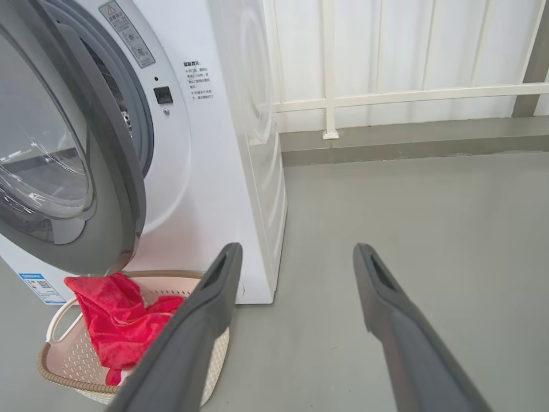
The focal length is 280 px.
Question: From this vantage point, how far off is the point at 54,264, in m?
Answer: roughly 0.481 metres

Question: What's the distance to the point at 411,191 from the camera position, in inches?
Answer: roughly 35.0 inches

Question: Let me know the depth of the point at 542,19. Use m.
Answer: roughly 0.916 metres

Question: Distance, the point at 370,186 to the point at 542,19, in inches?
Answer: roughly 34.5 inches

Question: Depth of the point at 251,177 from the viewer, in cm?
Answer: roughly 46.8 centimetres

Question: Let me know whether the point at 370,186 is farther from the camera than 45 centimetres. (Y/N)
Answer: Y

